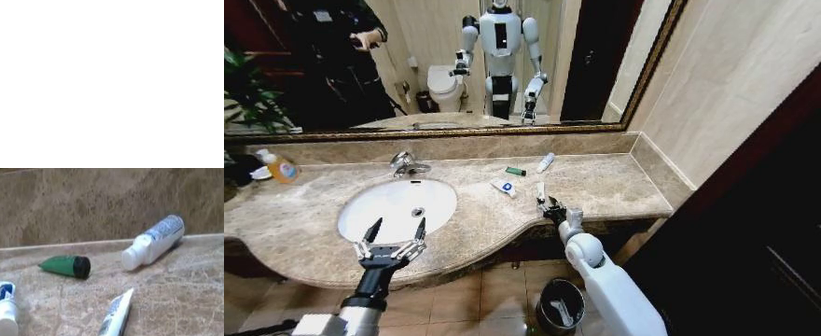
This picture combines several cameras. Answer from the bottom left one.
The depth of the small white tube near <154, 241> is 38.3 cm.
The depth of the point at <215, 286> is 31.6 cm.
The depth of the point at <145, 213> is 46.9 cm.
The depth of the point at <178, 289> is 32.1 cm.
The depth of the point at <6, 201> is 50.7 cm.
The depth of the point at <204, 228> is 45.8 cm.
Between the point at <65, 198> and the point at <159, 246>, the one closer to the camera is the point at <159, 246>.
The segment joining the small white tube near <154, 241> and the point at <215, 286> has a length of 10.6 cm.
